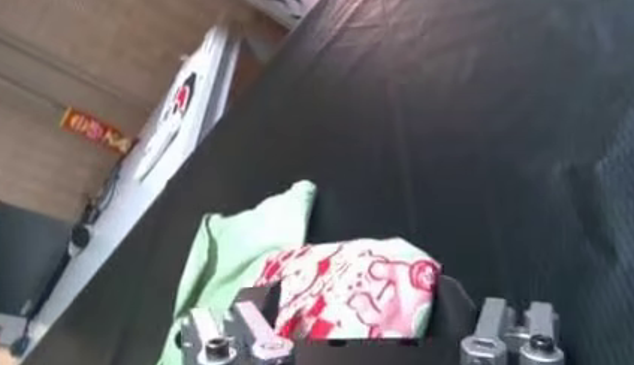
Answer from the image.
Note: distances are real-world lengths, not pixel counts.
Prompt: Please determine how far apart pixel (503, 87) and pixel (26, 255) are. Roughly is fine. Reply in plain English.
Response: roughly 165 centimeters

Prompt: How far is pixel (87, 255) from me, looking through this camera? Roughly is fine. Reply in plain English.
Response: 135 centimeters, roughly.

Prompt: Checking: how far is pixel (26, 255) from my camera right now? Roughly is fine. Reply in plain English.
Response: The camera is 154 centimeters from pixel (26, 255).

